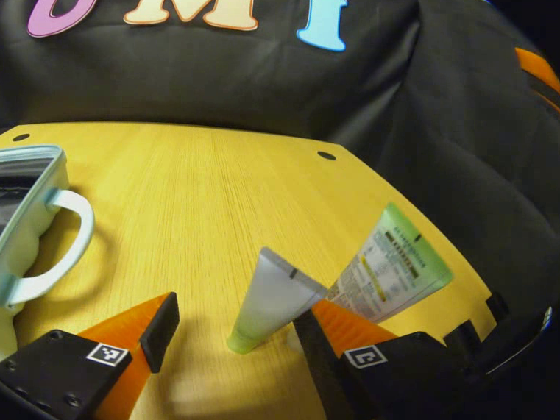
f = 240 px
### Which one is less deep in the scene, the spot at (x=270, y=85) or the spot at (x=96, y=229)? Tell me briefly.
Should be the spot at (x=96, y=229).

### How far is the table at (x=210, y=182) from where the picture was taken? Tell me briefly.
Depth: 34.6 cm.

